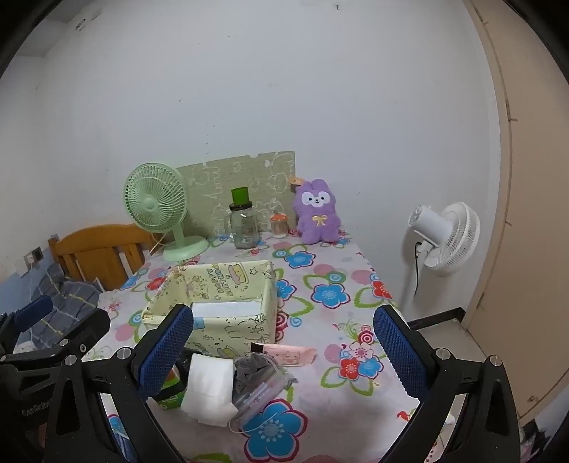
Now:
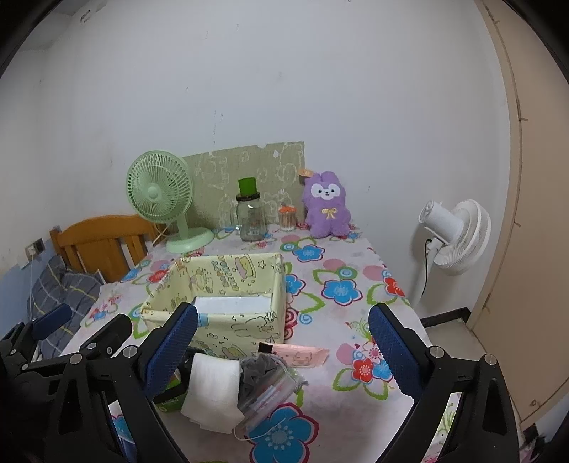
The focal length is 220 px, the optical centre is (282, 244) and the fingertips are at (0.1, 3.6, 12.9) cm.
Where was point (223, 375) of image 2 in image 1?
[218, 373]
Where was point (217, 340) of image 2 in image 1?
[212, 341]
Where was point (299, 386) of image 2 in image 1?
[289, 383]
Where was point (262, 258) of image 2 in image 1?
[253, 265]
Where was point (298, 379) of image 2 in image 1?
[288, 377]
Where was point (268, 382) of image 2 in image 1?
[260, 379]
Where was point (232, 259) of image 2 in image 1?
[226, 267]
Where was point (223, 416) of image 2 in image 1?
[219, 411]
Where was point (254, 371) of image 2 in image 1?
[247, 369]
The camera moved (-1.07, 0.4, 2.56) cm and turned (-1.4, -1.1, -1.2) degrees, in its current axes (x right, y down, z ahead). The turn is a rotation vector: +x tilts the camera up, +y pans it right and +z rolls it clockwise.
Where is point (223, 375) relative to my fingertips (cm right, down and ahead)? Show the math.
Same point in image 1: (218, 373)
Lens distortion: too large to triangulate
Depth ~ 20.5 cm
Right of the camera ~ -6.6 cm
Down from the camera ~ 14.4 cm
Offset = (right, down, depth) - fingertips = (-6.6, 14.4, 20.5) - (0.1, 3.6, 12.9) = (-6.7, 10.8, 7.6) cm
Between the fingers? no
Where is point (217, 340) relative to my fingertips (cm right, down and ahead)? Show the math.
Same point in image 1: (212, 341)
Lens distortion: too large to triangulate
Depth ~ 26.2 cm
Right of the camera ~ -8.7 cm
Down from the camera ~ 12.7 cm
Offset = (right, down, depth) - fingertips = (-8.7, 12.7, 26.2) - (0.1, 3.6, 12.9) = (-8.8, 9.1, 13.3) cm
Between the fingers? no
